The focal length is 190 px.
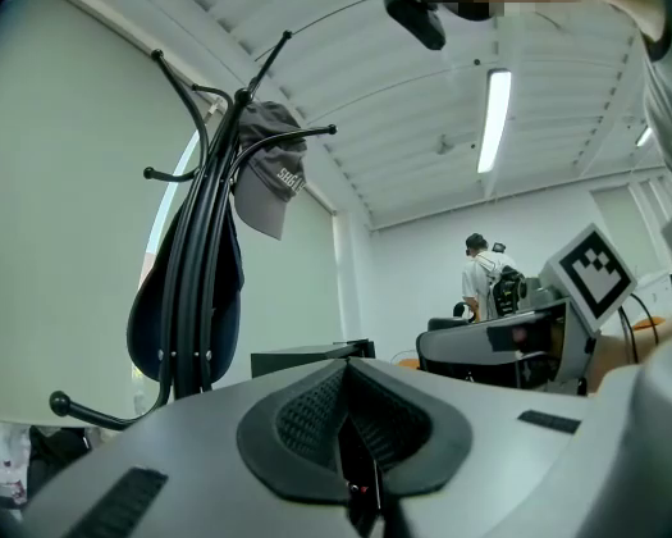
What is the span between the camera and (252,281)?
116.2cm

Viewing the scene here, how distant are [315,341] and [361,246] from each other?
1568mm

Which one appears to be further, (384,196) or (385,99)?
(384,196)

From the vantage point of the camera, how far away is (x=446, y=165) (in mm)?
2171

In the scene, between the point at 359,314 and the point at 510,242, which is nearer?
the point at 359,314

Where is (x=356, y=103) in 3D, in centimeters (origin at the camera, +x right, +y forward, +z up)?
(17.0, 144.4, 152.2)

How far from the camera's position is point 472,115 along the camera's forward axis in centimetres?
141.3

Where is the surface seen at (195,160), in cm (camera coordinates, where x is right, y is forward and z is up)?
(-79.0, 86.9, 59.9)

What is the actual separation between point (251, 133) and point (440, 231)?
321.9 centimetres

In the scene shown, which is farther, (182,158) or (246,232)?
(246,232)

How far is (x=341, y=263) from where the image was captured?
2.31 m

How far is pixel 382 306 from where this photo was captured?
2947mm

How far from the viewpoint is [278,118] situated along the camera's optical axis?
323 mm

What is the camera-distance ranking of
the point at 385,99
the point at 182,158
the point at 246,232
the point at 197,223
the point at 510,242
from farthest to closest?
1. the point at 510,242
2. the point at 385,99
3. the point at 246,232
4. the point at 182,158
5. the point at 197,223

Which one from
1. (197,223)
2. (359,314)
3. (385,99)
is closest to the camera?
(197,223)

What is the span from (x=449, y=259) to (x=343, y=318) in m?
1.91

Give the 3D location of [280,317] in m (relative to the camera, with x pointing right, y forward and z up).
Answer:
(-0.384, 1.304, -0.333)

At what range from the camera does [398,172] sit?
2341mm

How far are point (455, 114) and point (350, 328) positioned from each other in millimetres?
2526

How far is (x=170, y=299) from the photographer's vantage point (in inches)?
7.04

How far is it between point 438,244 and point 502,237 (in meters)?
1.04

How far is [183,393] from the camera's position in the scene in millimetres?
158

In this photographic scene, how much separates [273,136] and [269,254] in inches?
43.71
